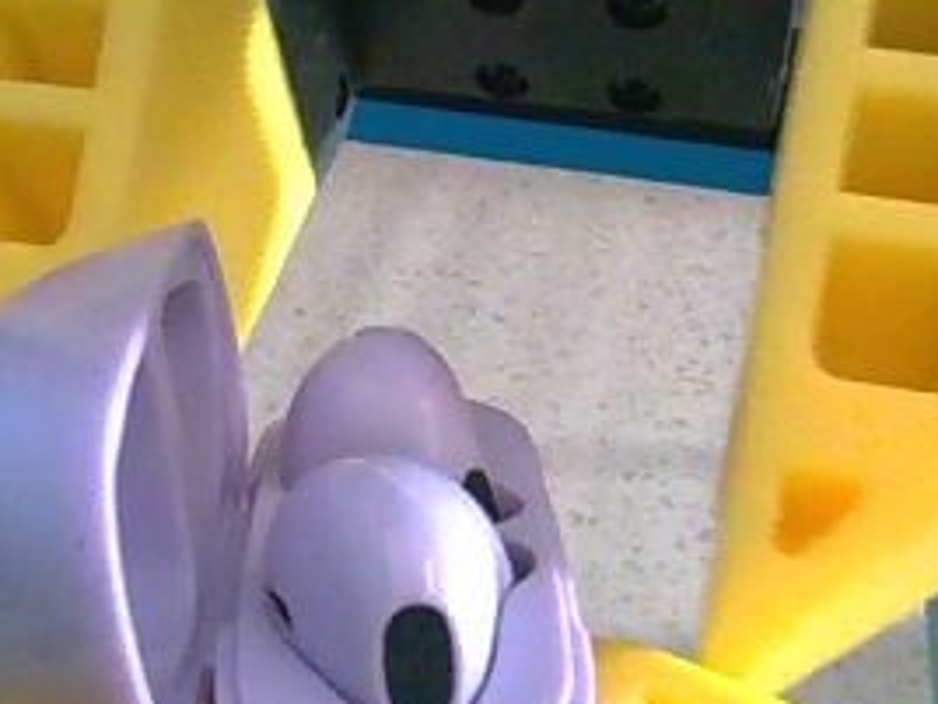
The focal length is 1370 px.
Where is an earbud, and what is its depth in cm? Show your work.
Position in the image: (386, 565)
Edges: (264, 558), (499, 614)
Apparent size = √((499 − 264)² + (614 − 558)²) = 242 px
Physical size ≈ 1.3 cm
Depth = focal length × physical size / apparent size = 1370 × 1.3 / 242 = 7.4 cm
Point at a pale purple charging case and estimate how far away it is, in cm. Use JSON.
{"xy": [85, 506], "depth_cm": 6.3}
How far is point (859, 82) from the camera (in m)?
0.095
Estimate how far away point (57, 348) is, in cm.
7.2
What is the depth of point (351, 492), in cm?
7.3
